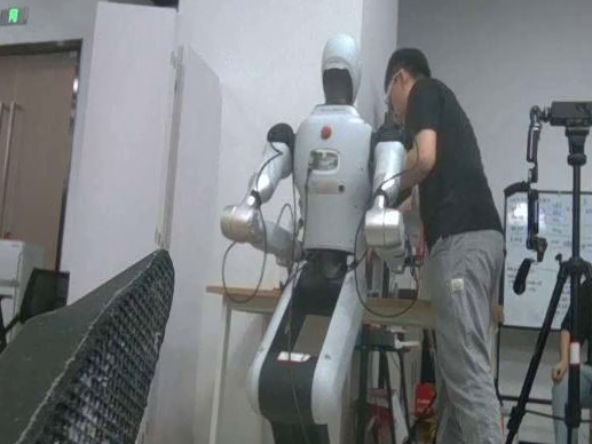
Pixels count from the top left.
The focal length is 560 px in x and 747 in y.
The range from the camera to pixel (32,224) is 506 centimeters.
The range from the camera to pixel (210,296) is 308 centimeters.
The range from the camera to pixel (170,45) is 269 centimeters.
The range from the camera to pixel (163,231) is 261 centimeters.
The range from the camera to pixel (58,66) is 519 centimeters.
